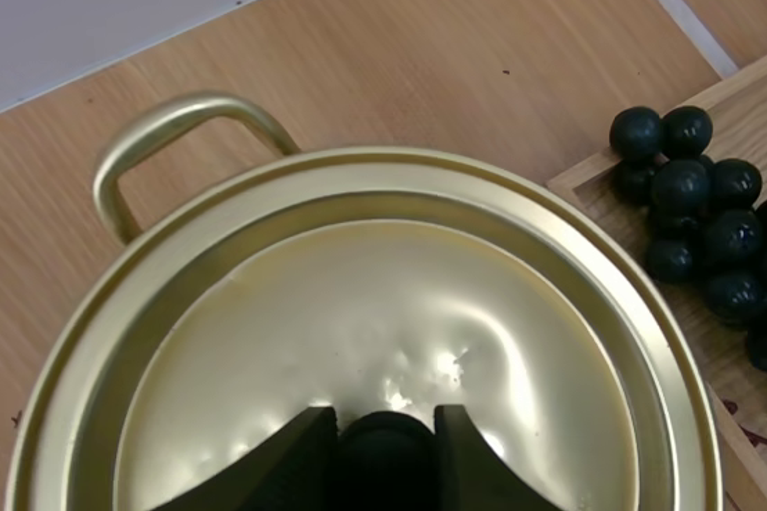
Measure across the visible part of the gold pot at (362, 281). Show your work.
Real size ~ 16.6 cm
Opposite edges: (69, 323), (699, 375)
Apparent size = sqrt((699 - 69)**2 + (375 - 323)**2) = 632 px
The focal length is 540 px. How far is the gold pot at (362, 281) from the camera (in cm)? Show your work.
Distance = focal length * real size / apparent size = 540 * 16.6 / 632 = 14.2 cm
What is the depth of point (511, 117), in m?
0.247
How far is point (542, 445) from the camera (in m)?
0.144
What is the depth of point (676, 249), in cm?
20.2
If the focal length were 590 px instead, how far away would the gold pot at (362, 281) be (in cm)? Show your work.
Distance = focal length * real size / apparent size = 590 * 16.6 / 632 = 15.5 cm
